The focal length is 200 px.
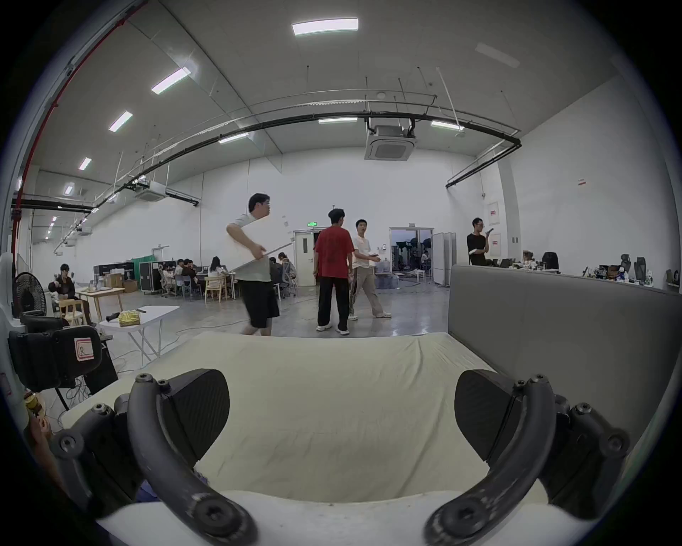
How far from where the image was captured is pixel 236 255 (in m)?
1.586

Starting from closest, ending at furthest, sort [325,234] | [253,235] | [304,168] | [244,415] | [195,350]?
[244,415] → [195,350] → [253,235] → [325,234] → [304,168]

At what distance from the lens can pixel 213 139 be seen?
10.140ft

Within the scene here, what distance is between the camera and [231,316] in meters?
3.553

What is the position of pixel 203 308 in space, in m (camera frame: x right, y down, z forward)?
(-3.283, 0.833, 4.074)

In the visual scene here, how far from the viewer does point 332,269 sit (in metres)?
2.730

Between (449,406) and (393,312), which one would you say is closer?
(449,406)

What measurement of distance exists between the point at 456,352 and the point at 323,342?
2.861ft

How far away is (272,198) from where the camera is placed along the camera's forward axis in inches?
277.23

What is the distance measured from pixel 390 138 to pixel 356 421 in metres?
4.162

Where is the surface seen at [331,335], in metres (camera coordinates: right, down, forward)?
(-0.132, 0.877, 2.778)

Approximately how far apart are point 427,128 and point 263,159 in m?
6.232

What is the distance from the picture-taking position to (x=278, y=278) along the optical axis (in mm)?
5078

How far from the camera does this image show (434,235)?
667.4 cm

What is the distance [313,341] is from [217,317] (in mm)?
3064

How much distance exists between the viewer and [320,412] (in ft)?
2.134

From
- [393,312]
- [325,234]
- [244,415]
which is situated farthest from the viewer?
[393,312]

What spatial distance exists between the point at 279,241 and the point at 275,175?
6.652 metres

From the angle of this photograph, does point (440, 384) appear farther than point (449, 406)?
Yes

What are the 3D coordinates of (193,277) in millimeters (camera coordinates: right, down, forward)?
(-4259, 123, 4833)

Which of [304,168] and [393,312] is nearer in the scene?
[393,312]

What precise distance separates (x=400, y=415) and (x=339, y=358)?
54.6cm

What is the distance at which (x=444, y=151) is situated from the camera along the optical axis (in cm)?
658.8
